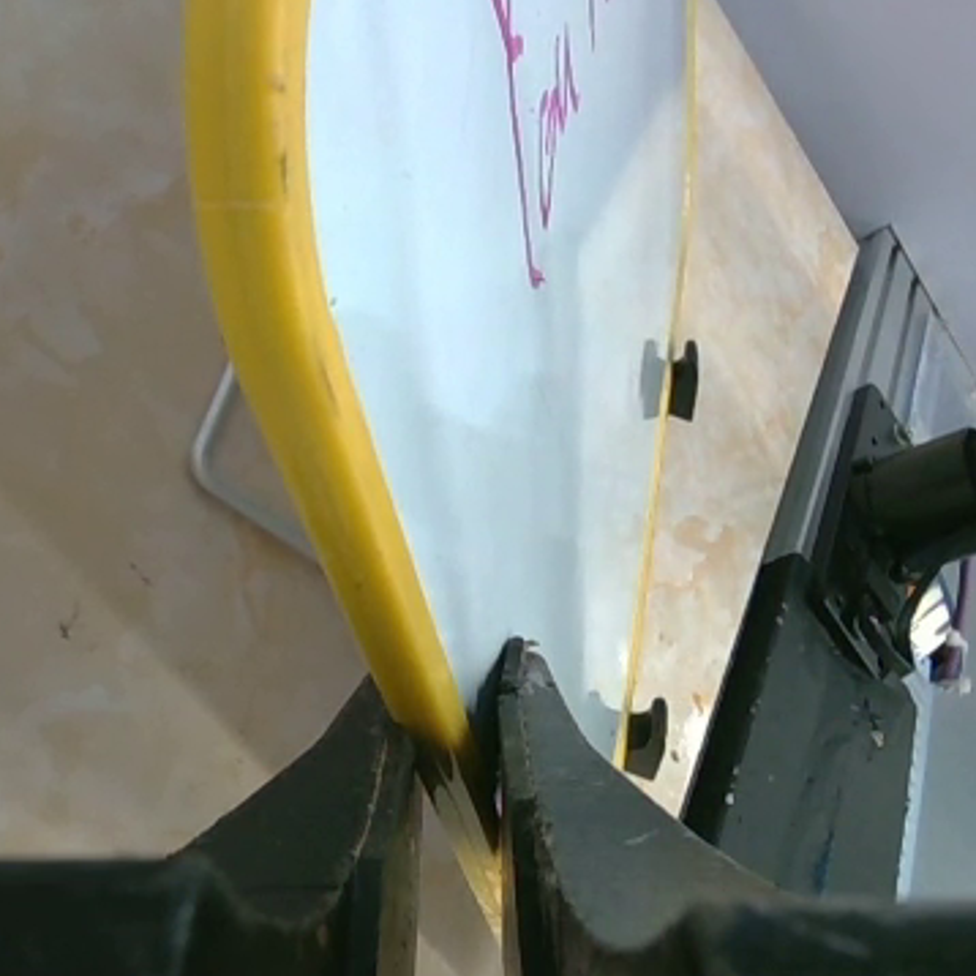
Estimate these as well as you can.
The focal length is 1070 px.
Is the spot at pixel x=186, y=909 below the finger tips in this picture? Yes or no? Yes.
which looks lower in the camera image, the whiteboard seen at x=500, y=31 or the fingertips The fingertips are lower in the camera image.
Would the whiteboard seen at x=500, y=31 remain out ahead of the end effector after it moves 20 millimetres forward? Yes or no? Yes
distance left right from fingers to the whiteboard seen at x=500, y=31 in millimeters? 4 millimetres right to line up with the whiteboard seen at x=500, y=31.
